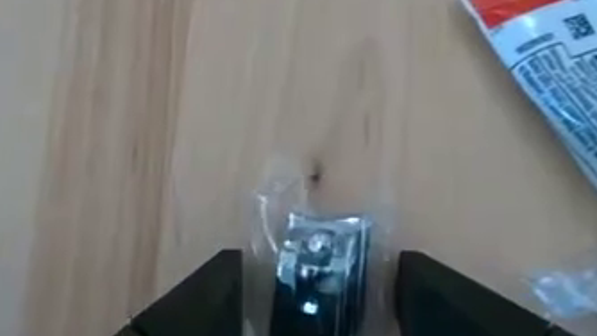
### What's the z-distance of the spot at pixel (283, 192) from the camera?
4.2in

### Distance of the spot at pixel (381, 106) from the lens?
4.4in

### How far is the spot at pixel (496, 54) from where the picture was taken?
4.5in

